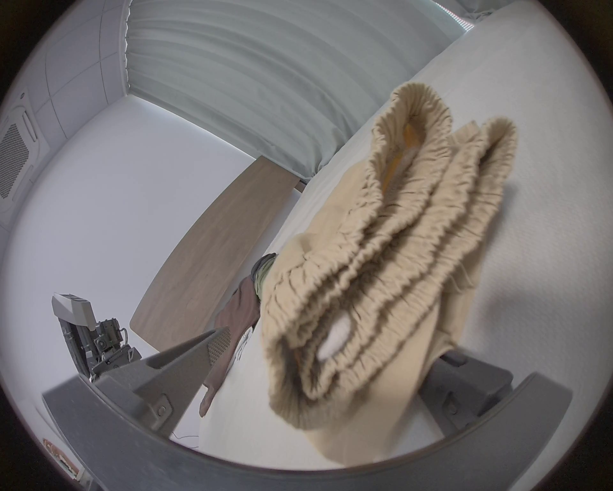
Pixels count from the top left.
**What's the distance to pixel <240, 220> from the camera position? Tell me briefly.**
The camera is separated from pixel <240, 220> by 101 centimeters.

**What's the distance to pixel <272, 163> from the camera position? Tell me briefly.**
The camera is separated from pixel <272, 163> by 125 centimeters.

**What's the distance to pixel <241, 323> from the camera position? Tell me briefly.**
The camera is separated from pixel <241, 323> by 37 centimeters.

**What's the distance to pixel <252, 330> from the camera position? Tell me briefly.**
The camera is separated from pixel <252, 330> by 34 centimeters.

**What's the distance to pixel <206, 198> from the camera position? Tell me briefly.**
The camera is separated from pixel <206, 198> by 102 centimeters.

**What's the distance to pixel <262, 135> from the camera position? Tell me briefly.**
The camera is separated from pixel <262, 135> by 109 centimeters.

